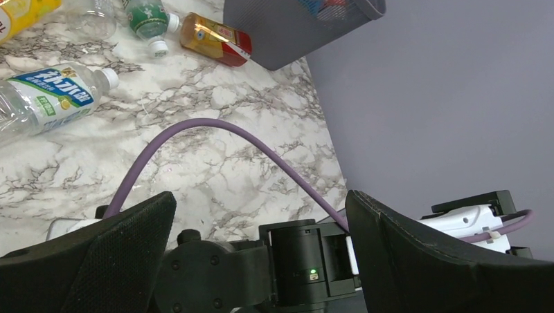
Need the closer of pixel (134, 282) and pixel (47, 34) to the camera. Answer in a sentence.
Of pixel (47, 34) and pixel (134, 282), the one nearer the lens is pixel (134, 282).

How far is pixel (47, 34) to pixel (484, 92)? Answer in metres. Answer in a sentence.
The direct distance between pixel (47, 34) and pixel (484, 92) works out to 0.862 metres.

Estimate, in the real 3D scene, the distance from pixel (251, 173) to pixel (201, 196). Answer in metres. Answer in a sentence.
Pixel (251, 173) and pixel (201, 196) sit about 0.141 metres from each other.

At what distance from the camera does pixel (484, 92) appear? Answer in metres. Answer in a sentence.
The depth of pixel (484, 92) is 0.703 metres.

